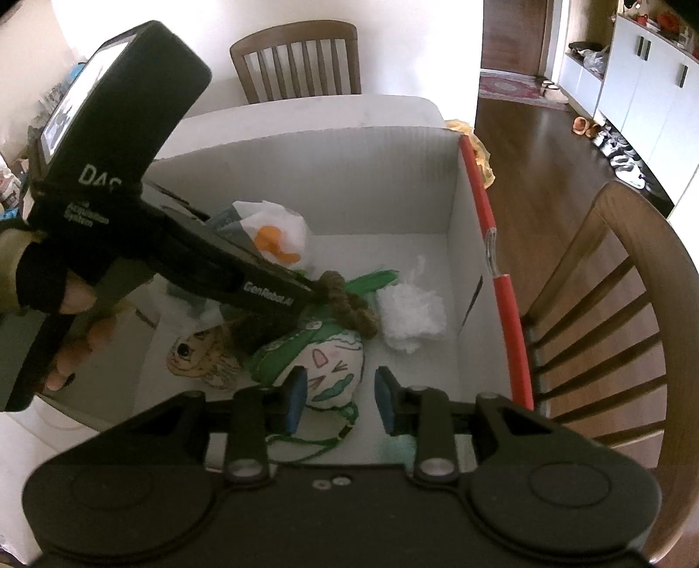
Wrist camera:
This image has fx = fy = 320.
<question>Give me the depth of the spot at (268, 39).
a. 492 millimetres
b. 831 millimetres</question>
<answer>b</answer>
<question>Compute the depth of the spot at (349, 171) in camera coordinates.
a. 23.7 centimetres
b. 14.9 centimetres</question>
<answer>a</answer>
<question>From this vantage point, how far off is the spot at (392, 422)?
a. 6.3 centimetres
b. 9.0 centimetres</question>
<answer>b</answer>
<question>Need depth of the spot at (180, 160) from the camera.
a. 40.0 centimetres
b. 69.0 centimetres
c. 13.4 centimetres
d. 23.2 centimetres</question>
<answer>d</answer>
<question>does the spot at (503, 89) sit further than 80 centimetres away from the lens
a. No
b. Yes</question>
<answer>b</answer>
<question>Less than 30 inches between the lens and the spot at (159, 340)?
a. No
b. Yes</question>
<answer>b</answer>
